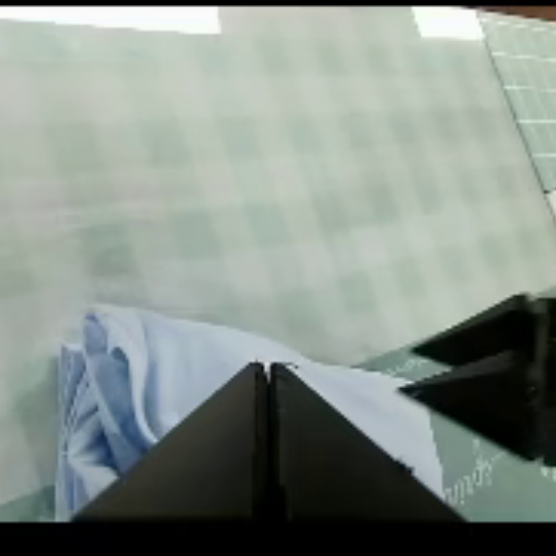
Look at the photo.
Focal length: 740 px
The camera is separated from point (13, 81) by 0.50 m.
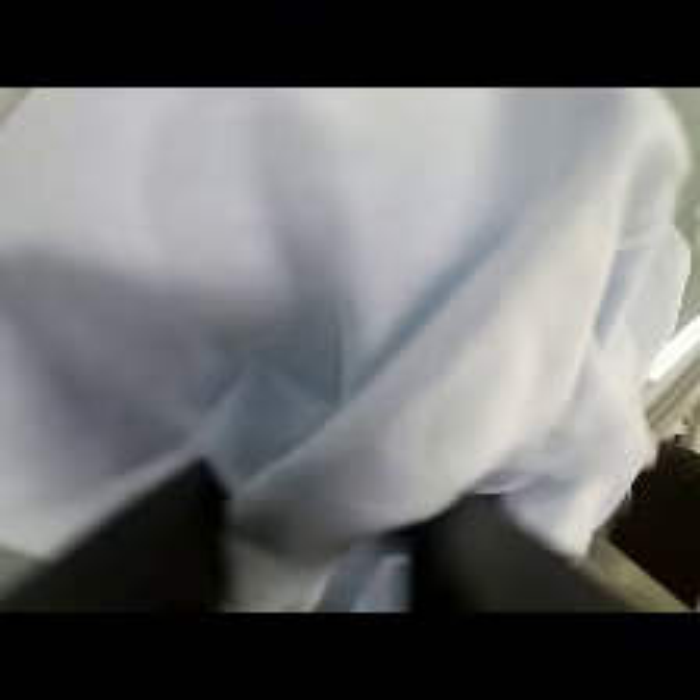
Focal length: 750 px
The camera is separated from point (689, 464) by 0.53 m.
